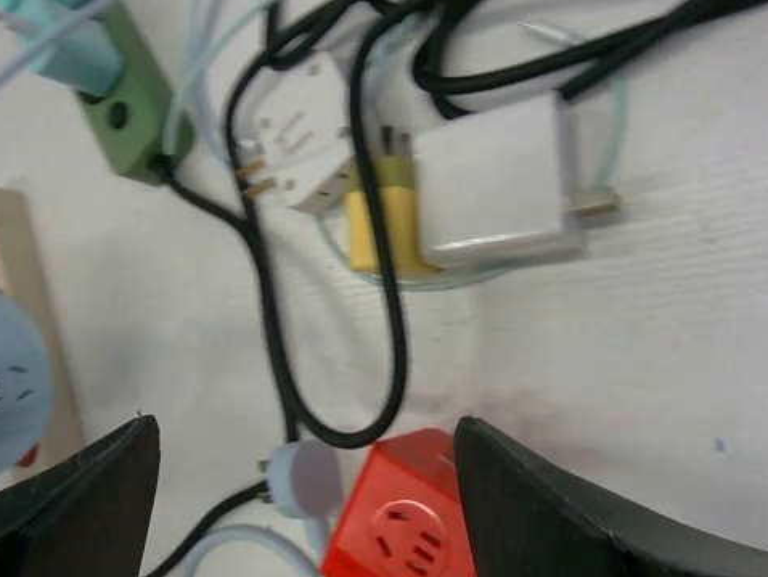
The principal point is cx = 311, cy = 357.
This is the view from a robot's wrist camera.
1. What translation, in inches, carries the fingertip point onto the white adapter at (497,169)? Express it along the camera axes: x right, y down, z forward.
[2.7, -3.4, 3.2]
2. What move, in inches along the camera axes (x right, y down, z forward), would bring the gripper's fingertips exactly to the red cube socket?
[1.3, 2.1, 3.0]
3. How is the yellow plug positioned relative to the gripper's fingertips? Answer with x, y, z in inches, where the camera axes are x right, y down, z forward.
[1.4, -3.5, 3.8]
